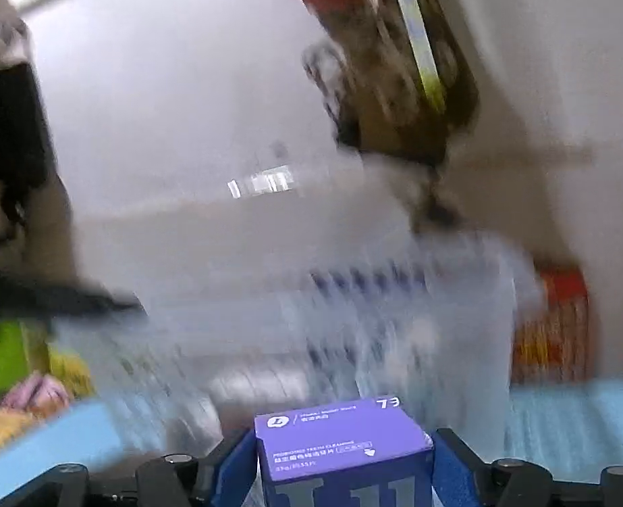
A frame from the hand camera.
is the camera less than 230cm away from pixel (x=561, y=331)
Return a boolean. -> true
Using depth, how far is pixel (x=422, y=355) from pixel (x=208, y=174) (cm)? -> 102.1cm
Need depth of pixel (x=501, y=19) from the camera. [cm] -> 98.8cm
